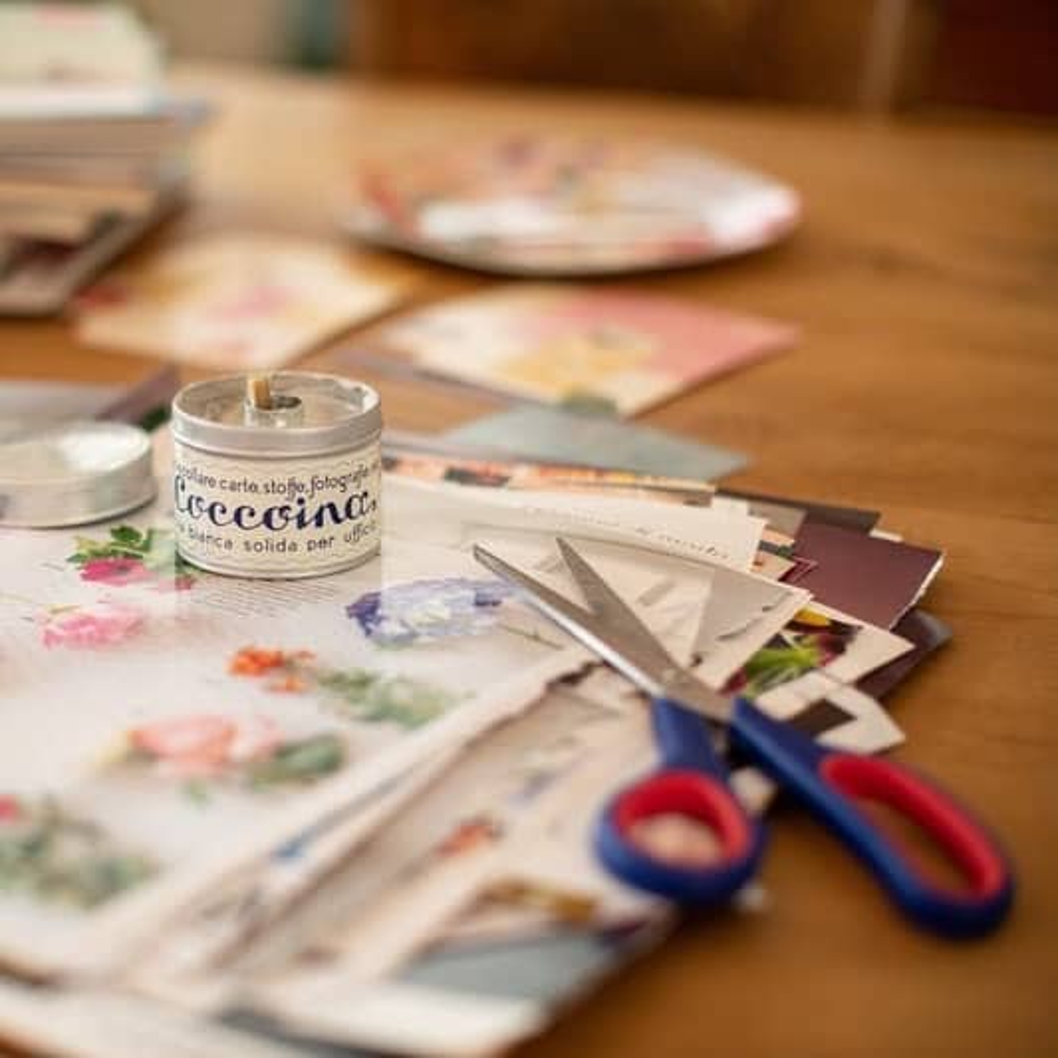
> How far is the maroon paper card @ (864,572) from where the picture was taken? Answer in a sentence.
Measured from the camera, the maroon paper card @ (864,572) is 80.7cm away.
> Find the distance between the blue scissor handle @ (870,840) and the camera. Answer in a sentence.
Along the camera's viewing axis, the blue scissor handle @ (870,840) is 65.8cm out.
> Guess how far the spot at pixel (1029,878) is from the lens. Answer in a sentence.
The camera sees the spot at pixel (1029,878) at a depth of 67.0cm.
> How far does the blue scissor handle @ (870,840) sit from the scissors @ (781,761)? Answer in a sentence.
The direct distance between the scissors @ (781,761) and the blue scissor handle @ (870,840) works out to 3.7cm.
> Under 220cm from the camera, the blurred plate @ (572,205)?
Yes
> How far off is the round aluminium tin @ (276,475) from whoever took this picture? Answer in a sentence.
The round aluminium tin @ (276,475) lies at roughly 77.1cm from the camera.
